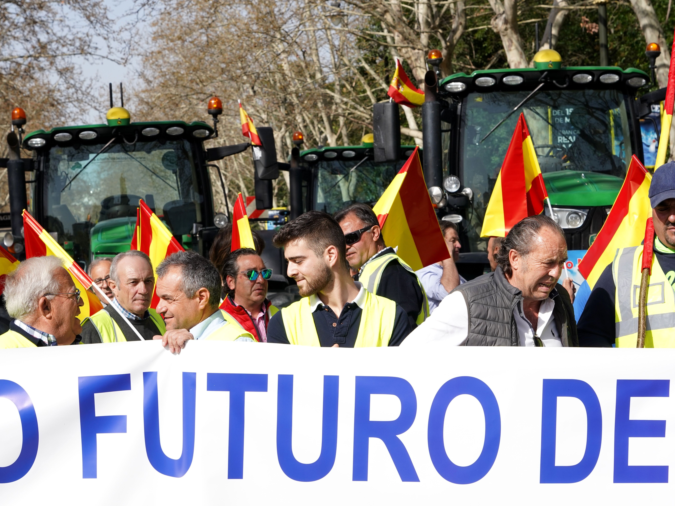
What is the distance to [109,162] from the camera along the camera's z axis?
2000 centimetres

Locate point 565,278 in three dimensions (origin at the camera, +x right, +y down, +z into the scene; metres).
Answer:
(1.50, 0.17, 11.86)

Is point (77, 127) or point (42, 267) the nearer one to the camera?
point (42, 267)

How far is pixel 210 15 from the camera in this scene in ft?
111

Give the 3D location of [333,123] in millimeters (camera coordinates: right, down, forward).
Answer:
(-163, -5012, 69808)

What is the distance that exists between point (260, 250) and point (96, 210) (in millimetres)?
7190

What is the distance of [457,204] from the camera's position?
55.5 feet

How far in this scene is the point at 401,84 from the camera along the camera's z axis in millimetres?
17404

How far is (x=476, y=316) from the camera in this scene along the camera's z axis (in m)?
7.16

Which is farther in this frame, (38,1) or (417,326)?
(38,1)

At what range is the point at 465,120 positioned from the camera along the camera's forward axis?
17.1 metres

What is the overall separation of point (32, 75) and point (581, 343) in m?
36.9

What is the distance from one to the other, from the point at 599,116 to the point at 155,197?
5613mm

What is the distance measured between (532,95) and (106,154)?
547 centimetres

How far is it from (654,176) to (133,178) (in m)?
12.4

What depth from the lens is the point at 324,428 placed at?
716 centimetres

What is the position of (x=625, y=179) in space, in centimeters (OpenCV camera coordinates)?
(192, -49, 1207)

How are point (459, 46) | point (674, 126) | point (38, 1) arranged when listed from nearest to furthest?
point (674, 126) < point (38, 1) < point (459, 46)

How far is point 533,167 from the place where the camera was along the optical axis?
40.9ft

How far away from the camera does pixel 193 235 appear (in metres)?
20.4

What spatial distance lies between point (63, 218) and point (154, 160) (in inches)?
50.4

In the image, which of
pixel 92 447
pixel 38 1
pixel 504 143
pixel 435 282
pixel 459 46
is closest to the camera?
pixel 92 447

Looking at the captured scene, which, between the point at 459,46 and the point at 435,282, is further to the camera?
the point at 459,46
